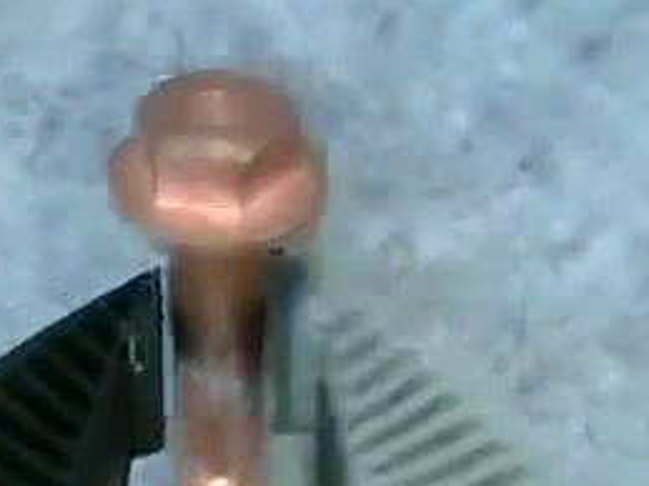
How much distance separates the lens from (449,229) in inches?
5.21

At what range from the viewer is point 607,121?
126 millimetres

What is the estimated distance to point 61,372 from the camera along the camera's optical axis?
0.11 metres

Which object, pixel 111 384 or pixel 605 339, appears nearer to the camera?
pixel 111 384

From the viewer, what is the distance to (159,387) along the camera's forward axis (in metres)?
0.12

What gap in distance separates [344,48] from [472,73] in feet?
0.05

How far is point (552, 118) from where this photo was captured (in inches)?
4.94

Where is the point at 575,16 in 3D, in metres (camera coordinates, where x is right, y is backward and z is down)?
(0.026, -0.118, -0.023)

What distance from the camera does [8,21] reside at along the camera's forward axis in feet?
0.36

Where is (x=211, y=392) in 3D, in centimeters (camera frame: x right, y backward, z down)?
(-1.2, -12.6, 1.6)

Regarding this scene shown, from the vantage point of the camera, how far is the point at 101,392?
0.354 ft

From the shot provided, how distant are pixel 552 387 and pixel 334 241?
0.04 m

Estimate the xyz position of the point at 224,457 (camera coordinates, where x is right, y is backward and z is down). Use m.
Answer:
(-0.011, -0.132, 0.024)

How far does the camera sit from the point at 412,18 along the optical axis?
0.12m

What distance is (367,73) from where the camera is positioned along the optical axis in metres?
0.12

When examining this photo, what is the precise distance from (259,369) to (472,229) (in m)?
0.03
